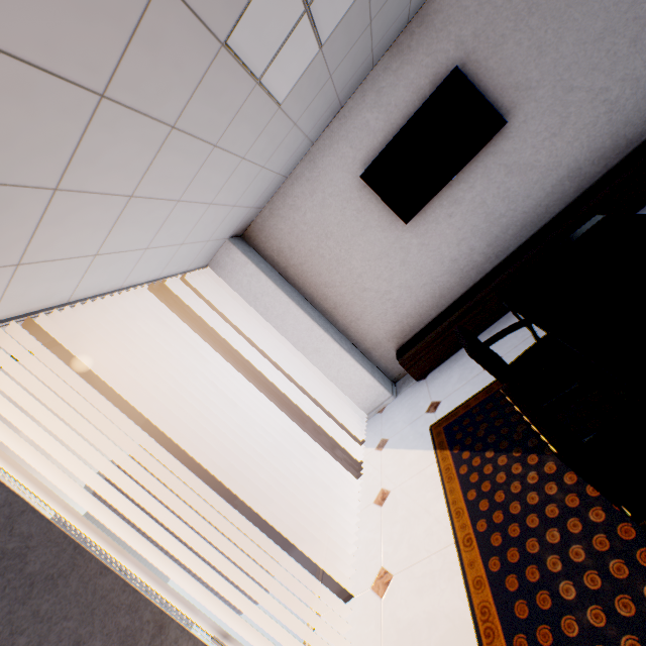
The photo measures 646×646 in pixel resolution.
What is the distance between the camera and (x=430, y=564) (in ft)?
6.91

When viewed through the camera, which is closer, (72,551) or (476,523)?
(72,551)

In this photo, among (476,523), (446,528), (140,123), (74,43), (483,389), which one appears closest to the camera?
(74,43)

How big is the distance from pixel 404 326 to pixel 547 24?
346cm

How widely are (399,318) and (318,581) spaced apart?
9.87ft

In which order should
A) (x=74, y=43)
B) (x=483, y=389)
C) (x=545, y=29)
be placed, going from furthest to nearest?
(x=545, y=29) > (x=483, y=389) > (x=74, y=43)

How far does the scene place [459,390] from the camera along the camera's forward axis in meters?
3.31

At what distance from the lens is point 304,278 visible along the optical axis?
4461mm

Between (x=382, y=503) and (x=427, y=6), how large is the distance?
16.3ft

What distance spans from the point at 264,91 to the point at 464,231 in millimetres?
2756

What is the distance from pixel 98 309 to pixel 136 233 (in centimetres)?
88

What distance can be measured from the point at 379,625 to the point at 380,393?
2.52 metres

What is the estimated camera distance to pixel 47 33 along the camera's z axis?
1.07 metres

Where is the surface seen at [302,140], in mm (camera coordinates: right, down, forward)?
(-228, -2005, 3555)

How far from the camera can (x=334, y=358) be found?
14.1 feet

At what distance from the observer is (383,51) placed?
3461mm

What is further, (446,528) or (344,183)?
(344,183)

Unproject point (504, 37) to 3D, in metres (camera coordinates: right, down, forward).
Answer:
(1.87, -2.94, 3.33)

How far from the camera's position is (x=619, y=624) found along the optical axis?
1271mm

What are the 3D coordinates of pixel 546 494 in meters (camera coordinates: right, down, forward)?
(1.29, 0.98, 1.86)

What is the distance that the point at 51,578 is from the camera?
138 cm

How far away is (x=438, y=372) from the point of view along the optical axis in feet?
12.9

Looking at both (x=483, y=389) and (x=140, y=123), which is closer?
(x=140, y=123)
